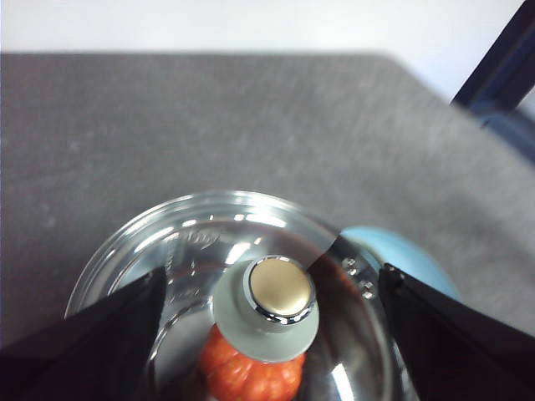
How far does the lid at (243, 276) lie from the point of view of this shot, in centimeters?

22.6

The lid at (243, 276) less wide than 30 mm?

No.

